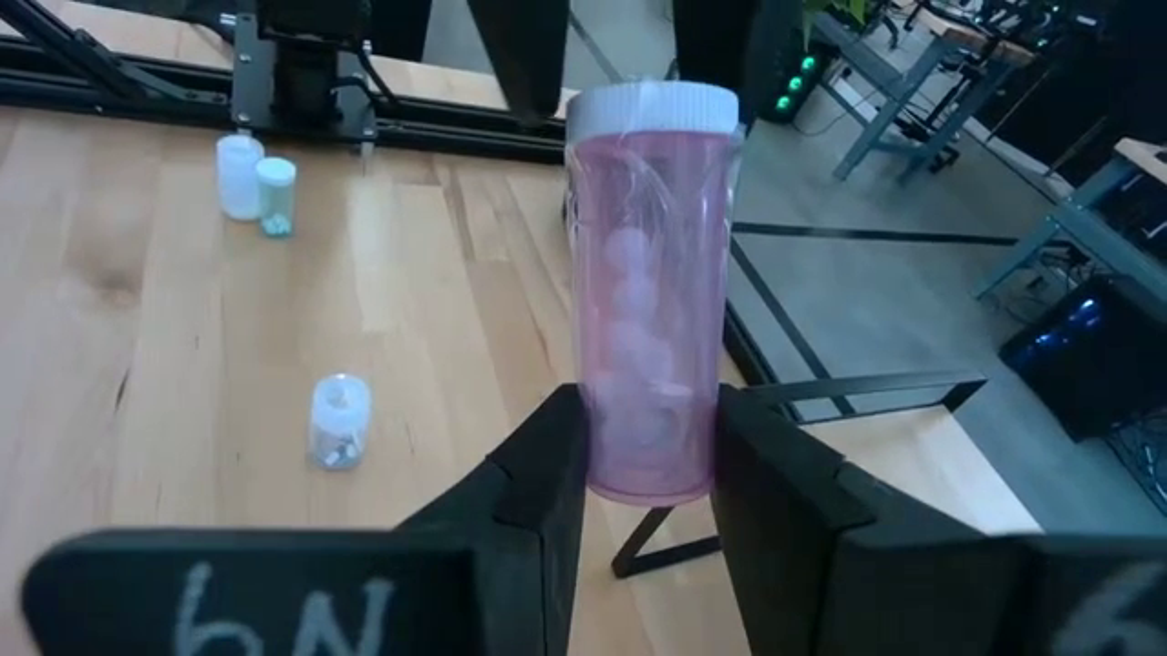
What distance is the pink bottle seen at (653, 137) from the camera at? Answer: Looks like 8.2 centimeters.
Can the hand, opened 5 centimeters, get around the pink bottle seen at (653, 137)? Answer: yes
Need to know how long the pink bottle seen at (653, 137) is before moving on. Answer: About 6.4 centimeters, I think.
